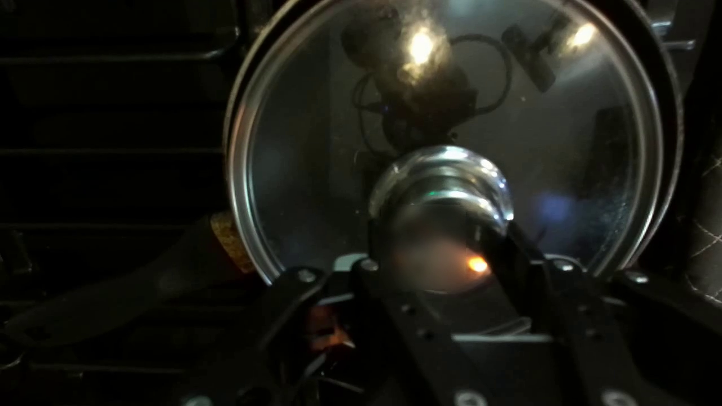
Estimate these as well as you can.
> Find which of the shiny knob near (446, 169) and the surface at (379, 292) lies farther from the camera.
the shiny knob near (446, 169)
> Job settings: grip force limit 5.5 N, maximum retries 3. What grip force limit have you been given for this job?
5.5 N
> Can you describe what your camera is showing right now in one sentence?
From above, I see a round, reflective lid with a shiny knob on a dark stovetop-like surface with metal bars, with the dark parts of a gripper at the bottom of the view.
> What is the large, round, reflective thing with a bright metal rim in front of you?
A pot or pan lid
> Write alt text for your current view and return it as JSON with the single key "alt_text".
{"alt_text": "Dim overhead view of a round reflective lid with a shiny knob, with dark gripper parts in the foreground"}
